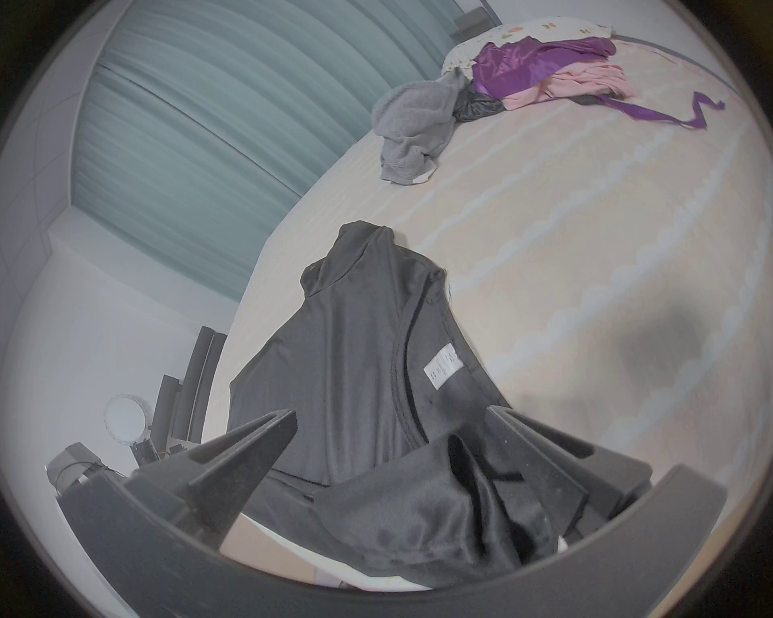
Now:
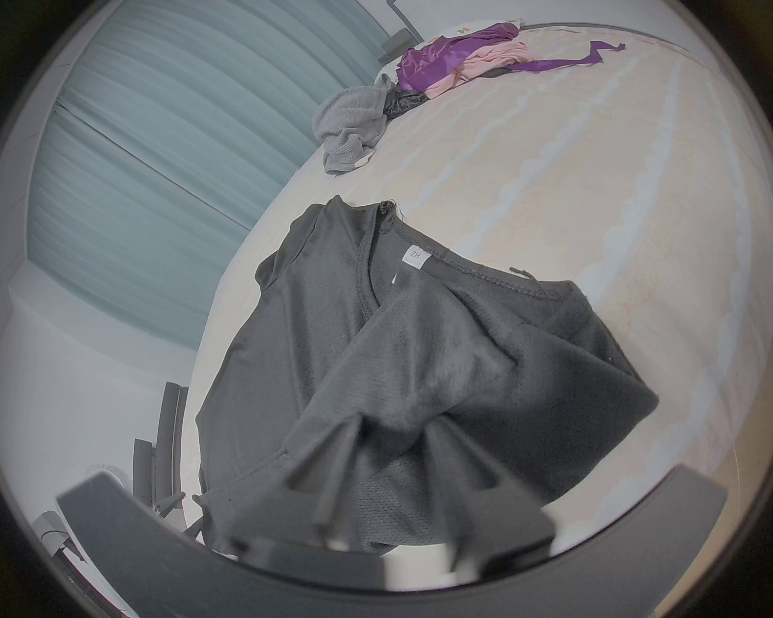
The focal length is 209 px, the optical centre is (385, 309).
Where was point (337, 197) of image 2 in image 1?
[389, 230]
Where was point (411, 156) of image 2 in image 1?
[475, 201]
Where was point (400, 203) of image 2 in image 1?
[451, 274]
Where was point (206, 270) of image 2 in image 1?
[252, 229]
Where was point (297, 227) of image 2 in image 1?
[346, 241]
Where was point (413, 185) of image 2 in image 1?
[470, 251]
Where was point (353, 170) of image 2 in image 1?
[410, 185]
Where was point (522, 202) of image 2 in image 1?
[565, 344]
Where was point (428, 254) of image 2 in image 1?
[461, 363]
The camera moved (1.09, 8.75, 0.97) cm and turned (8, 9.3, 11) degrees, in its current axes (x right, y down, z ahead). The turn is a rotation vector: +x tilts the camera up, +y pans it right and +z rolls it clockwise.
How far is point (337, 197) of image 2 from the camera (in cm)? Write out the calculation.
In image 1: (389, 230)
Lens distortion: too large to triangulate
Estimated depth: about 24.4 cm
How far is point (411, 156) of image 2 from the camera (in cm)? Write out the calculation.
In image 1: (475, 201)
Lens distortion: too large to triangulate
Estimated depth: about 22.5 cm
